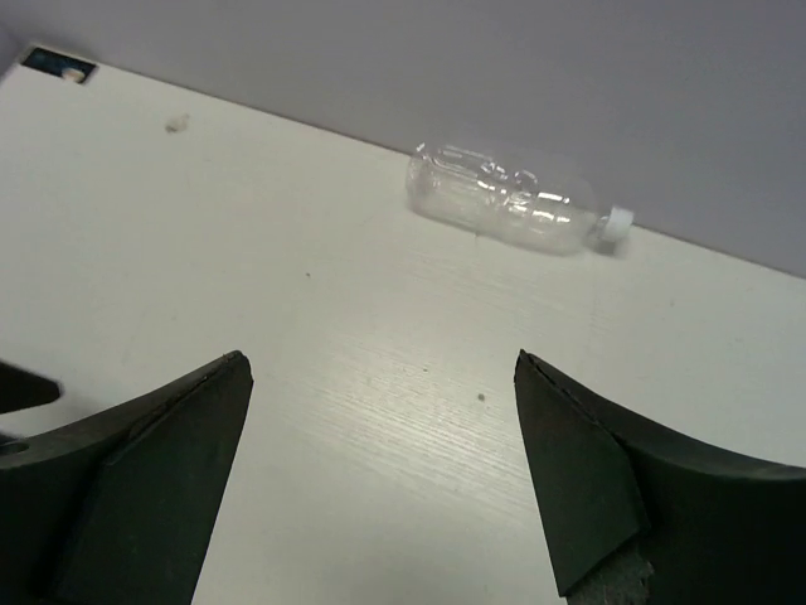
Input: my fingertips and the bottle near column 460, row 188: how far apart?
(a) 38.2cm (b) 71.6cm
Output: a
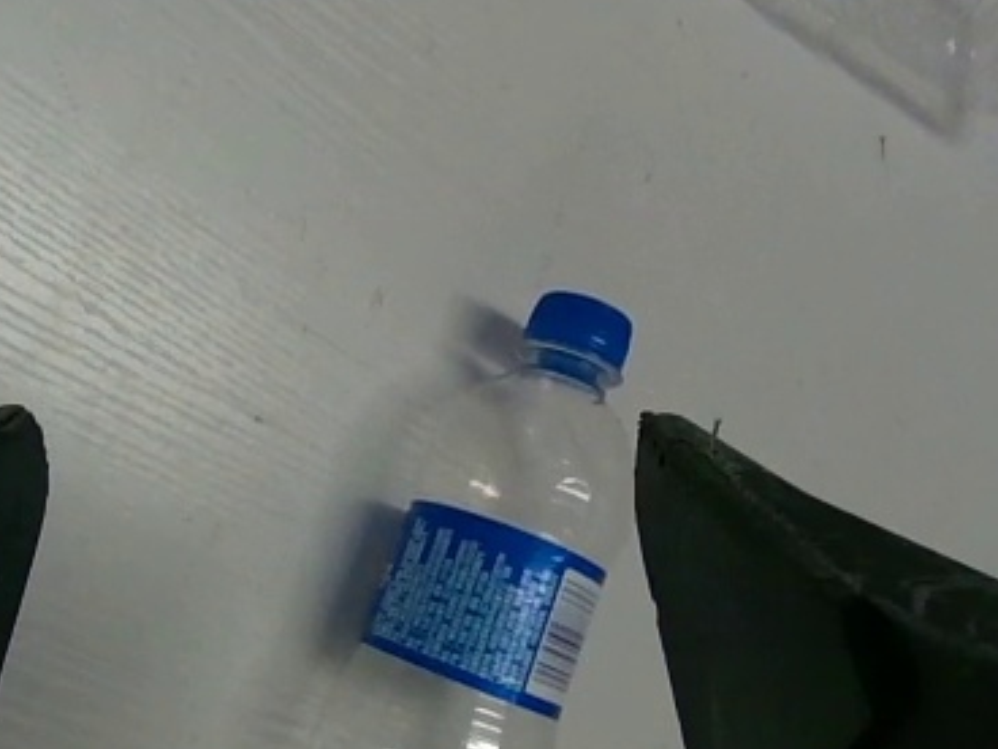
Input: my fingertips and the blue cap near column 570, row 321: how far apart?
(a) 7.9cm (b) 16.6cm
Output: b
